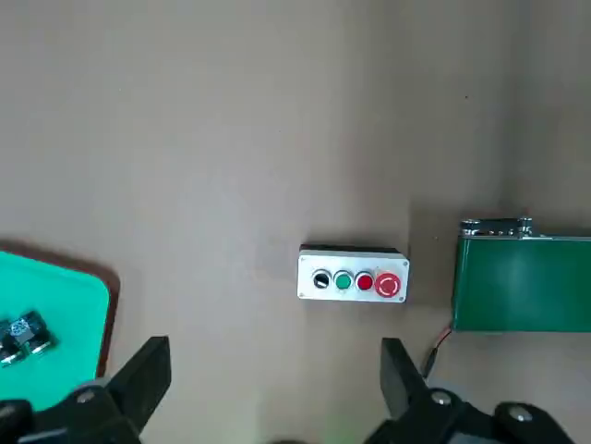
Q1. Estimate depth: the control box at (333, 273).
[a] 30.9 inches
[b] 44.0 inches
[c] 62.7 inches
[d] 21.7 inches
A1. [d] 21.7 inches

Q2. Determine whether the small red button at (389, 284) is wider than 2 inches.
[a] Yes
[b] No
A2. [b] No

